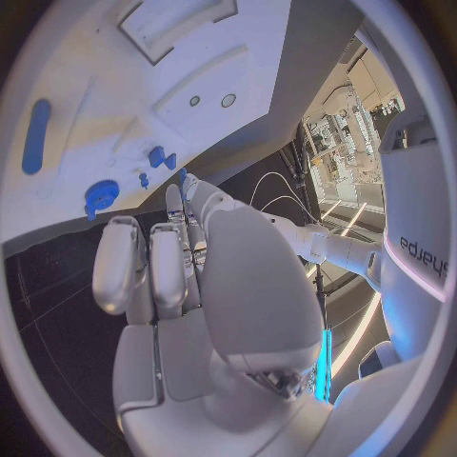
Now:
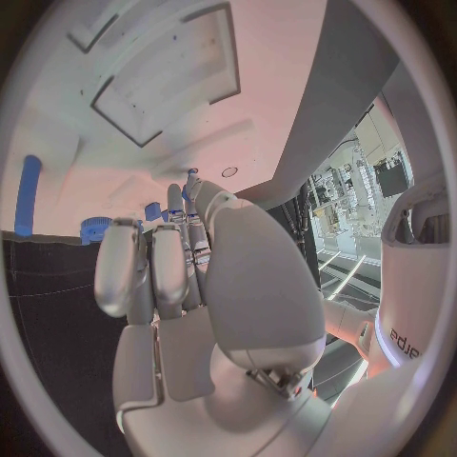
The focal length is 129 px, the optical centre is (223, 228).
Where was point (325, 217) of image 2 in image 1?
[323, 166]
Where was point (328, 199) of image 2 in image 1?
[326, 147]
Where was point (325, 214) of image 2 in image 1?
[323, 163]
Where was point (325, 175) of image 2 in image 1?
[320, 123]
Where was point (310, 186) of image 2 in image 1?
[306, 135]
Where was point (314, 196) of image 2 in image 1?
[311, 146]
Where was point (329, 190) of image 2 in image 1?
[326, 139]
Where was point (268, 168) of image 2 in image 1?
[263, 100]
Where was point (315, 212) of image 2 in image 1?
[313, 162]
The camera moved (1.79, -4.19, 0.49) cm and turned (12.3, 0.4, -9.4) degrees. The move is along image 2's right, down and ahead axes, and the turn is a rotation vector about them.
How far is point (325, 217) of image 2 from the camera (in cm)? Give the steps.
Same point in image 1: (323, 166)
Lens distortion: too large to triangulate
Estimated depth ~ 263.9 cm
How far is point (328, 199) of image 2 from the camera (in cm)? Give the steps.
Same point in image 1: (326, 147)
Lens distortion: too large to triangulate
Estimated depth ~ 260.9 cm
